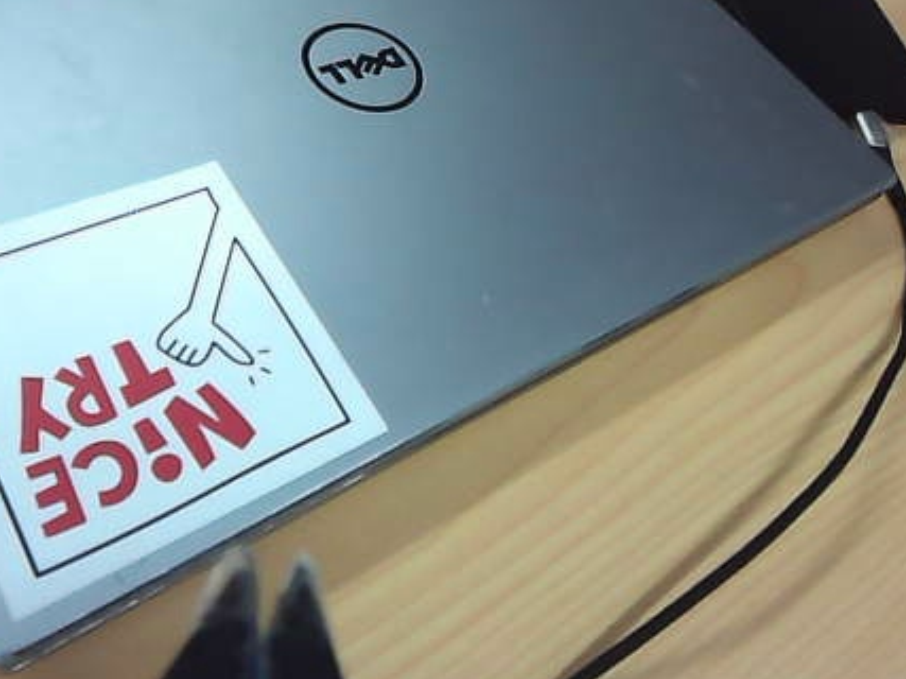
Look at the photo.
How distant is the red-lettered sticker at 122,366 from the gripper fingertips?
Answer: 13.8 centimeters.
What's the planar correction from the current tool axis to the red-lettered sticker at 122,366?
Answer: Left: 4.8 centimeters, down: 6.0 centimeters.
